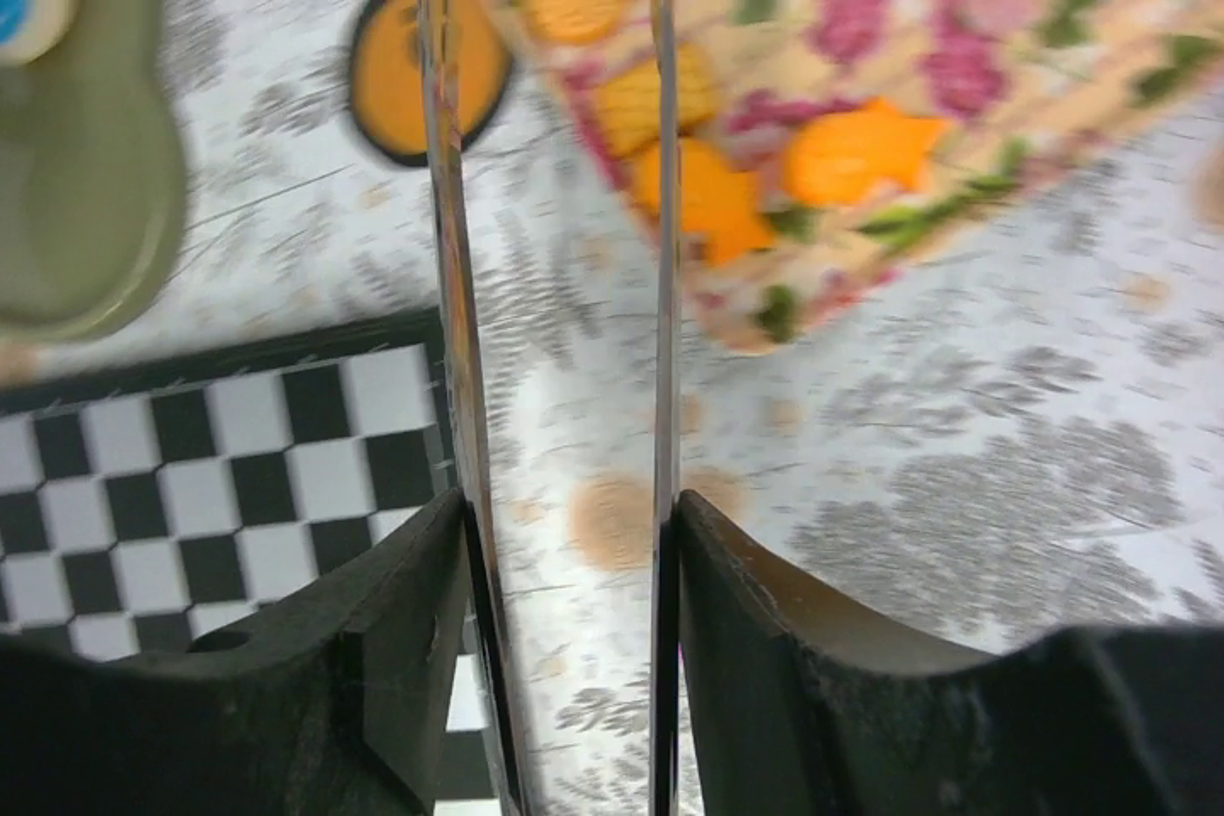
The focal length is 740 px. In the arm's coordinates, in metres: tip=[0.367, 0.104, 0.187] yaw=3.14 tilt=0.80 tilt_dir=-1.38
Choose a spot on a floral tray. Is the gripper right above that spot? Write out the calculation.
Floral tray: pixel (1044, 77)
Where the gripper would land: (654, 418)
Gap right in the picture ~ 0.150 m
Gap up in the picture ~ 0.133 m
Picture right, in the arm's axes = (cos(yaw), sin(yaw)) = (cos(3.14), sin(3.14)) = (-1.000, 0.002)
Picture up, in the arm's axes = (-sin(yaw), cos(yaw)) = (-0.002, -1.000)
Move = gap right * picture right + gap up * picture up = 0.150 * (-1.000, 0.002) + 0.133 * (-0.002, -1.000) = (-0.150, -0.133) m
Goal = tip + move = (0.367, 0.104) + (-0.150, -0.133) = (0.217, -0.029) m
Distance to move = sqrt((-0.150)**2 + (-0.133)**2) = 0.200 m
Lined up (within 0.02 m)? 0.200 >= 0.02, so no
